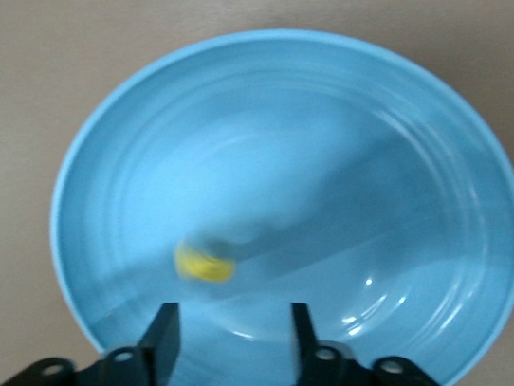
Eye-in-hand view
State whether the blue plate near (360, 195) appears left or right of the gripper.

right

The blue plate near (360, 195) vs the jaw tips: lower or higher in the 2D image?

higher

